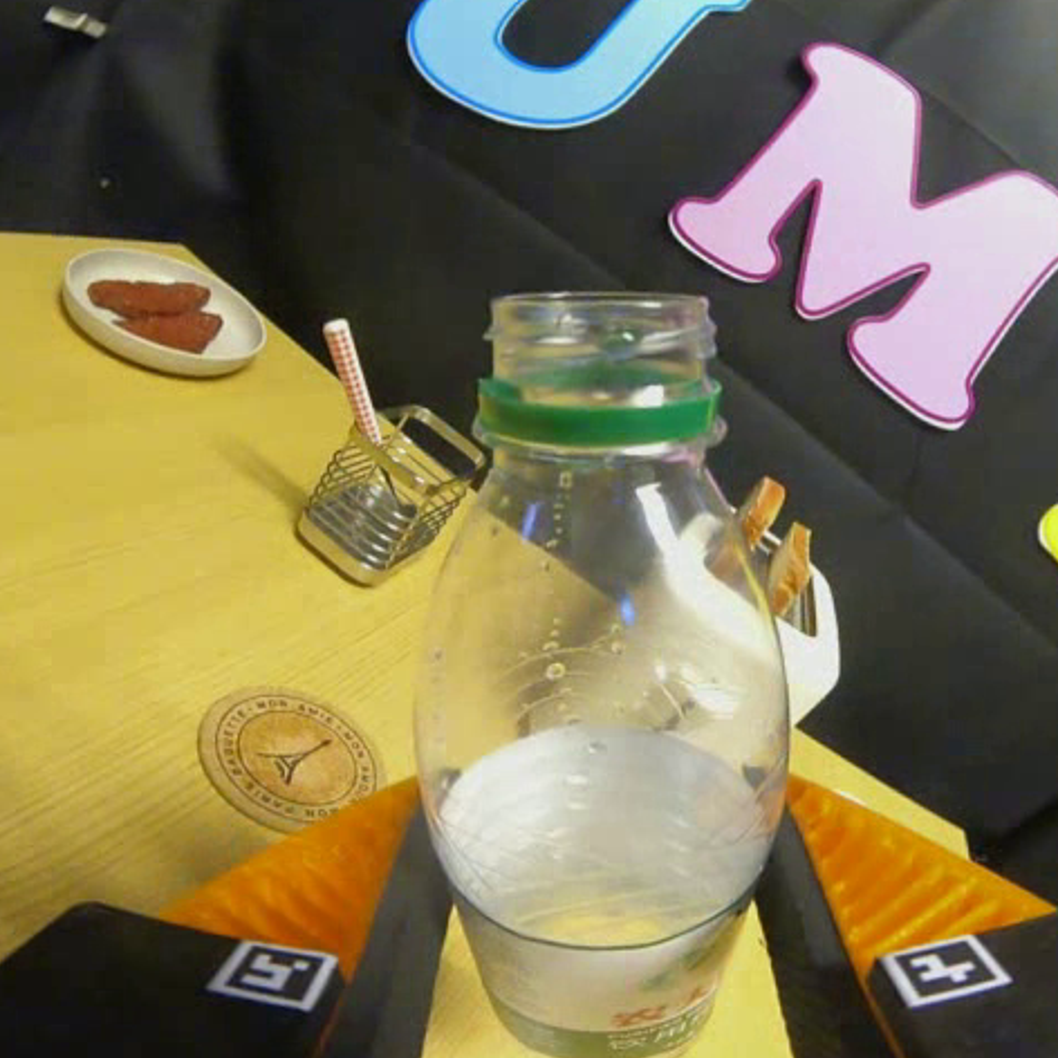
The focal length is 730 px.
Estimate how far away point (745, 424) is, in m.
0.66
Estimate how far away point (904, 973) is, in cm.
6.2
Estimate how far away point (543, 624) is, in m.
0.09
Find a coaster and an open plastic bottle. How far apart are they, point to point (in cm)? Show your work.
Coaster: at (288, 754), depth ≈ 30.6 cm
Open plastic bottle: at (599, 653), depth ≈ 9.2 cm
Difference across the image ≈ 19.7 cm
Depth difference = 30.6 − 9.2 = 21.4 cm
Straight-line distance = √(difference across the image² + depth difference²) = √(19.7² + 21.4²) = 29.1 cm
